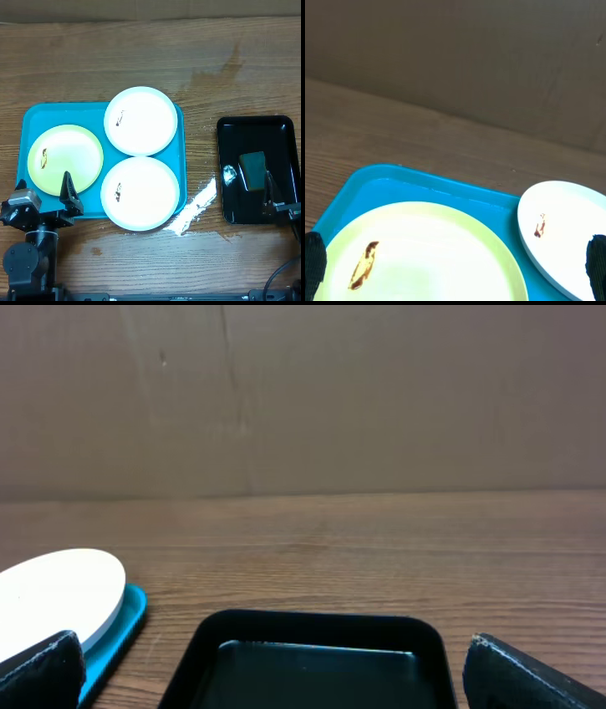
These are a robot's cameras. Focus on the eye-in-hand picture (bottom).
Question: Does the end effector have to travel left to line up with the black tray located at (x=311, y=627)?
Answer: no

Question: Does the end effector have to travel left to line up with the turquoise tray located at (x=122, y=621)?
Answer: yes

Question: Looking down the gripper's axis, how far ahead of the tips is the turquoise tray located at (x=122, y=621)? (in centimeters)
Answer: Roughly 23.5cm ahead of the tips.

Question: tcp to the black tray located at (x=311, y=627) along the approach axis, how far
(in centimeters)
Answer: 18.8cm.

